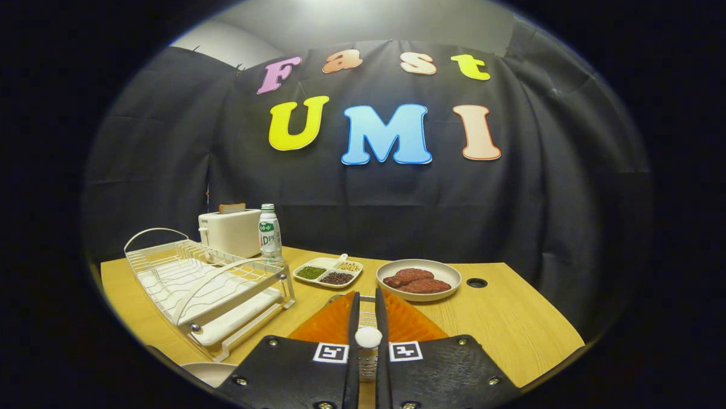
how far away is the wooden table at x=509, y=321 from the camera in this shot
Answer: roughly 19.3 cm
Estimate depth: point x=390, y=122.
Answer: roughly 67.5 cm
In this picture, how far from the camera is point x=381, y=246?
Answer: roughly 67.7 cm
